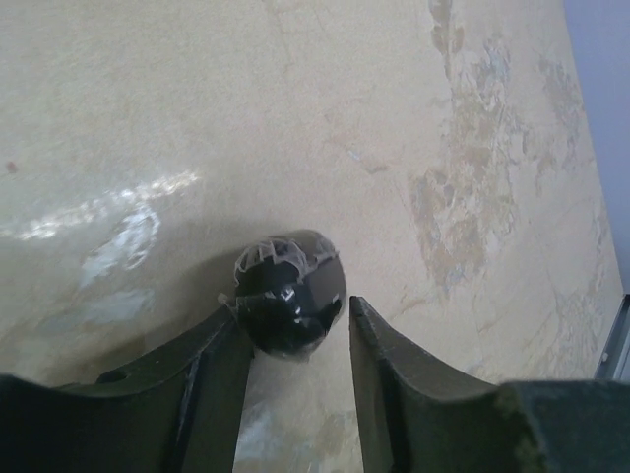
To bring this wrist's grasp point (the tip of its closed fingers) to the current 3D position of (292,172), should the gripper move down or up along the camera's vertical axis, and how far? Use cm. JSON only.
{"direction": "up", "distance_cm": 5.4}

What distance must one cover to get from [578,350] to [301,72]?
398mm

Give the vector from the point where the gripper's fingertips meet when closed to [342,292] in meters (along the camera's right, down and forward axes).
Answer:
(0.016, -0.005, -0.007)

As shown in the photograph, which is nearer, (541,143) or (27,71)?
(27,71)

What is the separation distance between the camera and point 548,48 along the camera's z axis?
400 mm

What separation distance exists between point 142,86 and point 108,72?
1.1 centimetres

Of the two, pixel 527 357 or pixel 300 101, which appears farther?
pixel 527 357

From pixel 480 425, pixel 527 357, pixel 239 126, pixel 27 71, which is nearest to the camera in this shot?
pixel 480 425

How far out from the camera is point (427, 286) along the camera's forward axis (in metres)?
0.231

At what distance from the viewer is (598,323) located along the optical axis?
1.446ft

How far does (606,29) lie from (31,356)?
623 millimetres

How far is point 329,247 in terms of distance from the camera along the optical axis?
143 millimetres

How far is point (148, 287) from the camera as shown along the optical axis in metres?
0.129

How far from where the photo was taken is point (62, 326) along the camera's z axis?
0.113 m

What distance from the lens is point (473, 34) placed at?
293 mm

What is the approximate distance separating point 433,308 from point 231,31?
0.599ft

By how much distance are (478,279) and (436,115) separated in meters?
0.117

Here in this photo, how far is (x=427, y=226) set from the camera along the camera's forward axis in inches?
9.27

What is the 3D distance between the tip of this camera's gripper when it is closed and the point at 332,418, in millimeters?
66

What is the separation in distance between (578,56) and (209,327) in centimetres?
58.3

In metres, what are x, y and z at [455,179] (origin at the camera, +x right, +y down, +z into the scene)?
(0.091, -0.041, 0.260)

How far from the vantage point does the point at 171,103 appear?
139 mm

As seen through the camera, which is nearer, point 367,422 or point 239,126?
point 367,422

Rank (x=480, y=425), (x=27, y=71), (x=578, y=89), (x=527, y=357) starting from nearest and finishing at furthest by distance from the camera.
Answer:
(x=480, y=425)
(x=27, y=71)
(x=527, y=357)
(x=578, y=89)

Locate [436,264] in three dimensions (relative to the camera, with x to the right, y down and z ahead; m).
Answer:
(0.072, 0.016, 0.239)

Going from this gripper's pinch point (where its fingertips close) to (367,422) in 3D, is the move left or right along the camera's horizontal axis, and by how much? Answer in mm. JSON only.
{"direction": "right", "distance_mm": 19}

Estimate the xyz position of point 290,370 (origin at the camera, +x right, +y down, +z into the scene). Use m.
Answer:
(-0.013, 0.056, 0.164)
